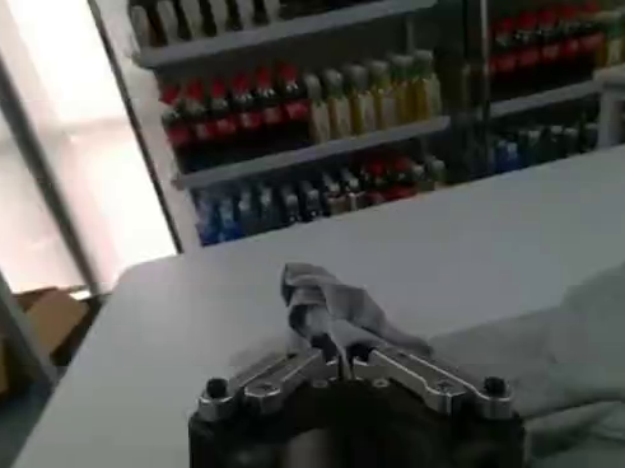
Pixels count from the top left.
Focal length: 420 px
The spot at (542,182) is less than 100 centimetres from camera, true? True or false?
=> true
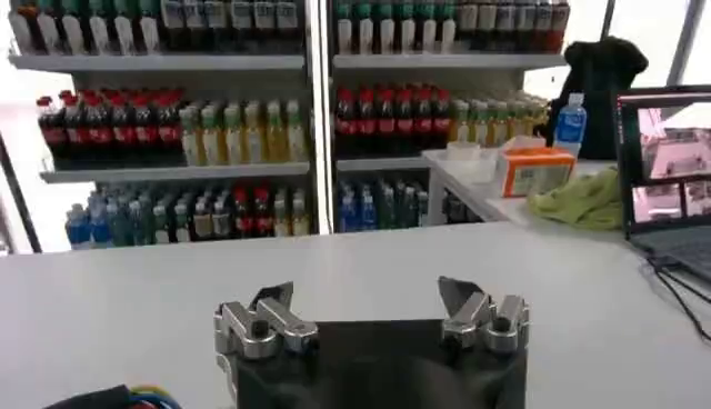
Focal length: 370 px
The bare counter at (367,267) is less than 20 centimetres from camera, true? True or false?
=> false
